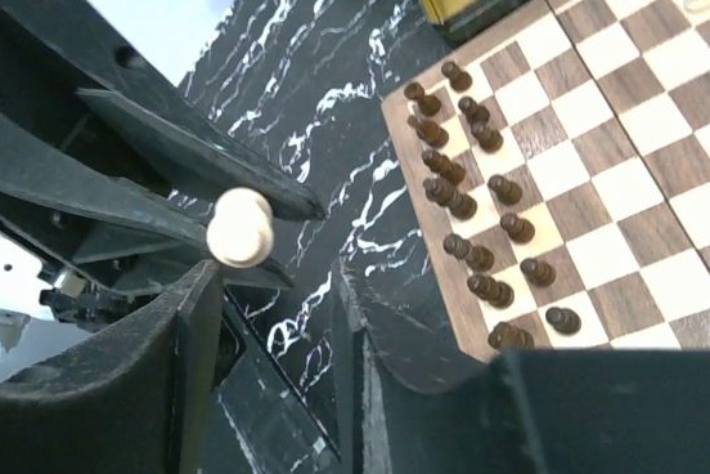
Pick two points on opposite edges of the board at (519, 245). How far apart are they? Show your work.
Real size ≈ 14.3 cm
Endpoints: (442, 291), (648, 169)
Size in the image = √((648 − 442)² + (291 − 169)²) = 239 px
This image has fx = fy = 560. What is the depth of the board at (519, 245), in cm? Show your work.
Distance from the camera = focal length × real size ÷ size in the image = 560 × 14.3 ÷ 239 = 33.5 cm
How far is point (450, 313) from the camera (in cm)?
36.9
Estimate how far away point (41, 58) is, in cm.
16.9
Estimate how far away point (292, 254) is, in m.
0.51
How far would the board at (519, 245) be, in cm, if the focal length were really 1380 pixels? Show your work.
Distance from the camera = focal length × real size ÷ size in the image = 1380 × 14.3 ÷ 239 = 82.6 cm
